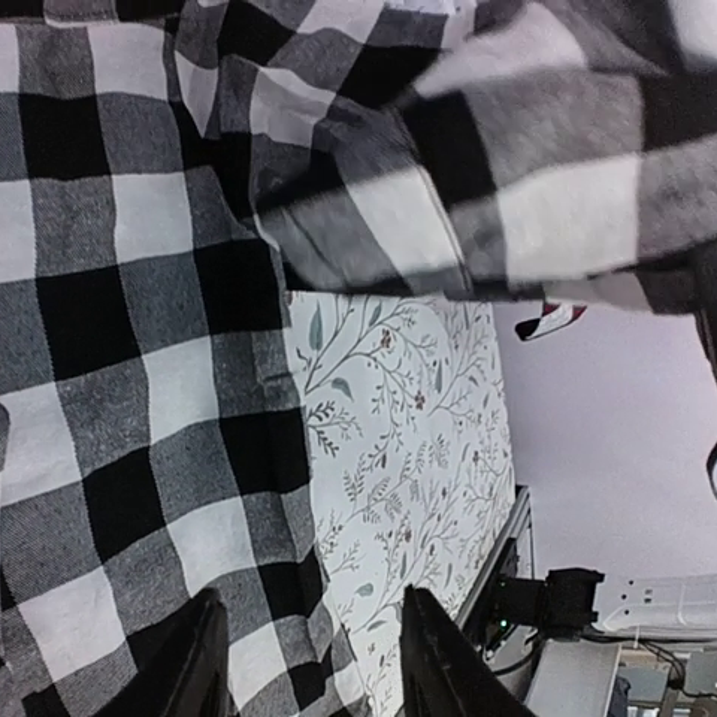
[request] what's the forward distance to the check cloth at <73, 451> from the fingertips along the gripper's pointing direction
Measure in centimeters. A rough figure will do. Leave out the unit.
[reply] 8
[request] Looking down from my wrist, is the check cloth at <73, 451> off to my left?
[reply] yes
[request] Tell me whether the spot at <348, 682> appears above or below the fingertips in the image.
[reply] below
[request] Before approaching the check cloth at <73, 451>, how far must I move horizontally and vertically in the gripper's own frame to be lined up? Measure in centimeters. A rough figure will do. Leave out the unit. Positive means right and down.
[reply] (-9, 2)
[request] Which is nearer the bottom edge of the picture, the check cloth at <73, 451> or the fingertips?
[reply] the fingertips
